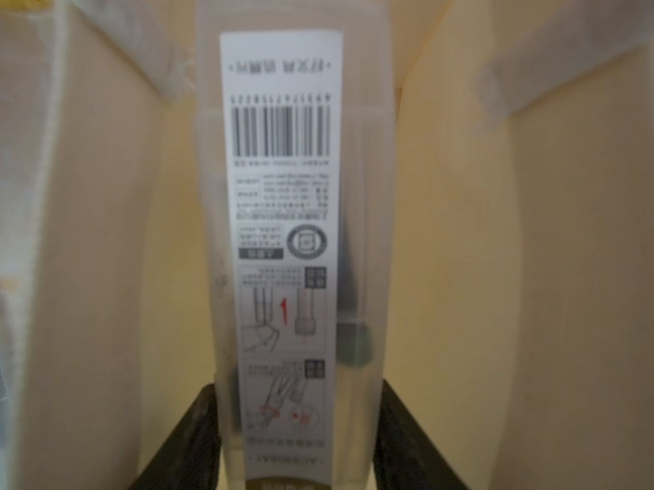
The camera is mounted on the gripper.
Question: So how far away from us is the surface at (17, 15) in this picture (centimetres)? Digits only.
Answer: 17.2

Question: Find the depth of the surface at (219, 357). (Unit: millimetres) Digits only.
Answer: 78

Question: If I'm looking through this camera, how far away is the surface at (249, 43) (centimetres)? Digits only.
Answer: 6.2

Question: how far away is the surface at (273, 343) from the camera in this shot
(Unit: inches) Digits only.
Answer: 3.0

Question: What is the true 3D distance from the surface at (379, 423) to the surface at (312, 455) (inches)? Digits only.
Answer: 0.8

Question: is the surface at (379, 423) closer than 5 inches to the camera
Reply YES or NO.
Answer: YES

